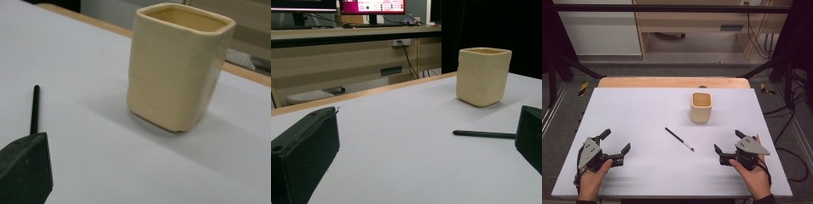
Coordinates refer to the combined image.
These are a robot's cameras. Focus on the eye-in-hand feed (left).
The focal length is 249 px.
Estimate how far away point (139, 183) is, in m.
0.21
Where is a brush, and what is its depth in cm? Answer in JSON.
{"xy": [33, 109], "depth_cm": 26.2}
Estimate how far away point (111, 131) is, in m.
0.26
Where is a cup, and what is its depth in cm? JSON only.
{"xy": [177, 65], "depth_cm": 21.7}
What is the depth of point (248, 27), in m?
1.31
